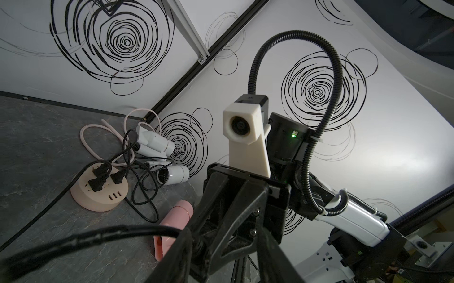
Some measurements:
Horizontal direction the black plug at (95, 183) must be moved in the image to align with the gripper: right.
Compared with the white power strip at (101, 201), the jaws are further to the right in the image.
